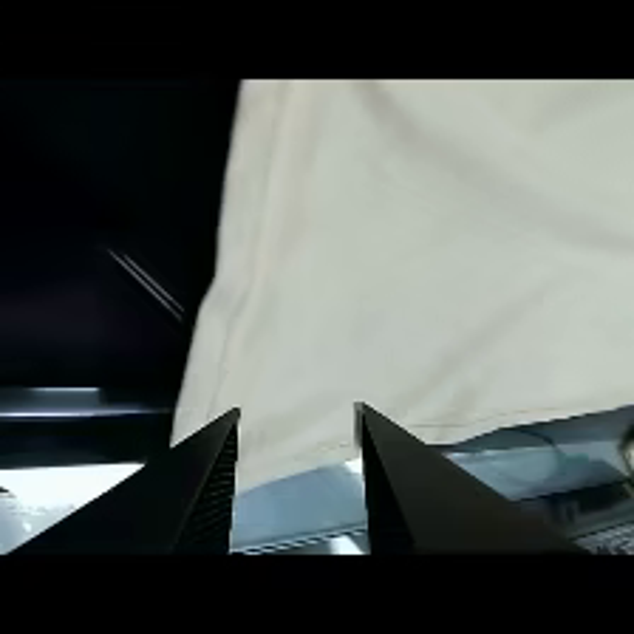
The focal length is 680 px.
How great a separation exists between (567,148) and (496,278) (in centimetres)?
6.2

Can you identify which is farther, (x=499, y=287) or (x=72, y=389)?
(x=499, y=287)

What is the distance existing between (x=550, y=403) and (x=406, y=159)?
213 millimetres

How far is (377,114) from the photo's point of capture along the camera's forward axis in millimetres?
223

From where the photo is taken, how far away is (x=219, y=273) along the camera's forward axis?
0.221 meters

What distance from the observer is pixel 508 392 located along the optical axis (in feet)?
1.180

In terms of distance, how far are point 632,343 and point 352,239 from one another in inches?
10.10

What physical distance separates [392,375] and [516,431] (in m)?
0.129

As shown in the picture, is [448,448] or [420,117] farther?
[448,448]

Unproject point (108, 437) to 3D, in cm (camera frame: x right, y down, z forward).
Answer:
(-6.2, 3.6, 22.6)

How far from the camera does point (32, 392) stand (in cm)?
20.5

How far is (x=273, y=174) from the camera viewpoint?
21.4 cm

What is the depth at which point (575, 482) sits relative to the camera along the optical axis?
18.52 inches

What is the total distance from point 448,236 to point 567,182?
2.76 inches

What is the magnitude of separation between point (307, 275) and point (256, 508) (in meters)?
0.104

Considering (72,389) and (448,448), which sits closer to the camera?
(72,389)

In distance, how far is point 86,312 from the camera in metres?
0.202

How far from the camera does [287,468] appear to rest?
0.282 metres

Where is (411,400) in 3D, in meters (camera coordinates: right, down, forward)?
(0.054, 0.034, 0.314)

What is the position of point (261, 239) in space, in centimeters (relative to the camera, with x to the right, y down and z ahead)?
(-1.1, -2.9, 22.3)

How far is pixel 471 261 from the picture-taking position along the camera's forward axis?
28.8 centimetres
